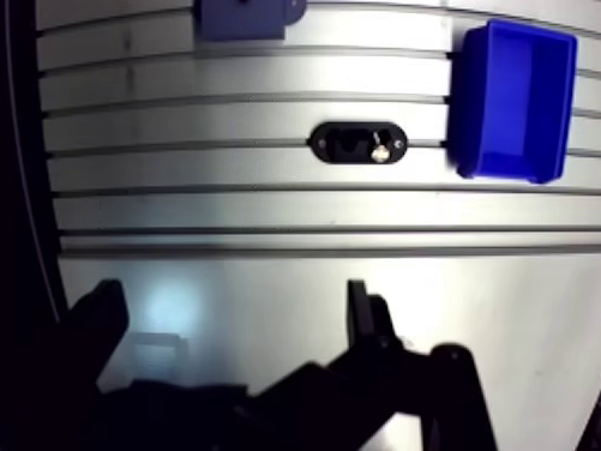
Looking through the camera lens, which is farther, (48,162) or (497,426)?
(497,426)

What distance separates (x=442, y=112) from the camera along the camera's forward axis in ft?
1.573

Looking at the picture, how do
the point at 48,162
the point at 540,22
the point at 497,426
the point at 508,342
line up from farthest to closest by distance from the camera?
the point at 497,426
the point at 508,342
the point at 48,162
the point at 540,22

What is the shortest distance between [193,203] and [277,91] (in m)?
0.157

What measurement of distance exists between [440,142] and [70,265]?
473mm

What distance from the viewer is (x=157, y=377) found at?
1.915 feet

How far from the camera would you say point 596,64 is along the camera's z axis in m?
0.449

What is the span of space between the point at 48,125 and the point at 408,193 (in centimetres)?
43.5

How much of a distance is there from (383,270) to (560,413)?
1.359 feet

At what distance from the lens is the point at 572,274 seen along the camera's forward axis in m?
0.528

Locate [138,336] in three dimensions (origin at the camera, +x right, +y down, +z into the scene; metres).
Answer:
(-0.212, 0.143, 0.562)

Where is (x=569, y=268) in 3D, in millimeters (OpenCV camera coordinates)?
(351, 54, 526)

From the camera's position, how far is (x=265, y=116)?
1.591ft

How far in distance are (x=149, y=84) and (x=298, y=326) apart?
1.102ft

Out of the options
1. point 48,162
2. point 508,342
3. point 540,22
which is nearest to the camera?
point 540,22

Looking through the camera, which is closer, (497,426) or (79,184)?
(79,184)

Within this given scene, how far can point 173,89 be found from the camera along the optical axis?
0.475m

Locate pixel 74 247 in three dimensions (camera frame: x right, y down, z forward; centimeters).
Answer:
(-28.8, 2.7, 53.7)

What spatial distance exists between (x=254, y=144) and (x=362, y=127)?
119 mm

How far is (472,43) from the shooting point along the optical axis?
427 mm

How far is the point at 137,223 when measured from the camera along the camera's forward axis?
1.724ft

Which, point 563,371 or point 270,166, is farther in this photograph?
point 563,371

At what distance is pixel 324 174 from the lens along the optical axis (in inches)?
19.88
